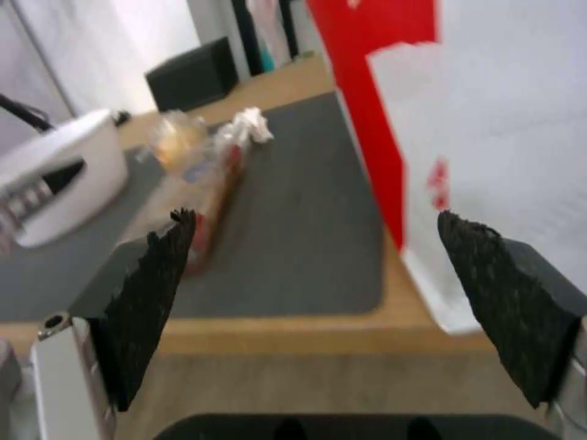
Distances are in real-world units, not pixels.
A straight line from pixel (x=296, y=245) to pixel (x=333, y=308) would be 7 centimeters long.
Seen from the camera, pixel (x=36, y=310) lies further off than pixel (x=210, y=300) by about 5 centimeters.
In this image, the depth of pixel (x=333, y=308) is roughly 24 centimeters.
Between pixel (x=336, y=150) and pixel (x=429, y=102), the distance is 24 centimeters.
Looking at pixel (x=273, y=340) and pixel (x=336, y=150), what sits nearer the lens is pixel (x=273, y=340).
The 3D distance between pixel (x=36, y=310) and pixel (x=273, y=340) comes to 28 centimeters.
